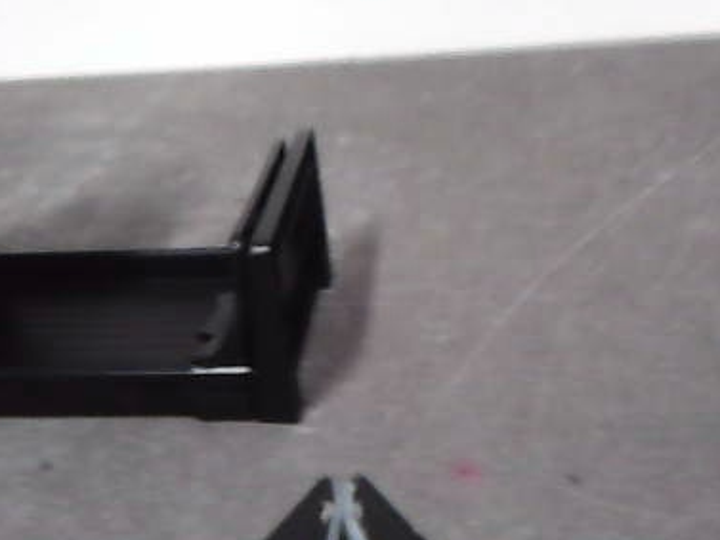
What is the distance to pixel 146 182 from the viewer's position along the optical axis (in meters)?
0.570

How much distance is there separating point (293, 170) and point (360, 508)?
26.1 centimetres

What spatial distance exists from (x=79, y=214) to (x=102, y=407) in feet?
0.717

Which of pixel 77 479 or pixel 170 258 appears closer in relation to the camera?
pixel 77 479

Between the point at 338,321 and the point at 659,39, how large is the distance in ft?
1.577

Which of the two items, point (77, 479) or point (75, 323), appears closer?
point (77, 479)

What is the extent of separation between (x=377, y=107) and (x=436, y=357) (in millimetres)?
330

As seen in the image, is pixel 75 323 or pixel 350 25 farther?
pixel 350 25

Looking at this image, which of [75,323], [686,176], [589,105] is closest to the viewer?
[75,323]

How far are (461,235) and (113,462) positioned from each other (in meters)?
0.223

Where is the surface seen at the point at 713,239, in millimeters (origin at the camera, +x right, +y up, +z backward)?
(175, 15, -434)

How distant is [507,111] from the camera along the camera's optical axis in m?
0.622

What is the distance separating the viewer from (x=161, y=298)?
0.423 meters

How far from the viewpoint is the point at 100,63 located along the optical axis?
0.805 meters

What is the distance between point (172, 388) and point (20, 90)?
0.531 m

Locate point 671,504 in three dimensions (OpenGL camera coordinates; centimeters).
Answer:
(10.3, -7.8, -28.3)

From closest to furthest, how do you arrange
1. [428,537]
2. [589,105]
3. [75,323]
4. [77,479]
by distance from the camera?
[428,537]
[77,479]
[75,323]
[589,105]

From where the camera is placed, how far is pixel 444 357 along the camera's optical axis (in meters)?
0.366

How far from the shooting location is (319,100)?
2.234ft

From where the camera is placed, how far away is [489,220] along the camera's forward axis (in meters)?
0.476

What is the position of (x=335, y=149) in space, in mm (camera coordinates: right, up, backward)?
(-17, 81, -590)

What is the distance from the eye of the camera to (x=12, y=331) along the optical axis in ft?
1.333

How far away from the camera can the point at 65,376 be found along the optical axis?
0.344 meters
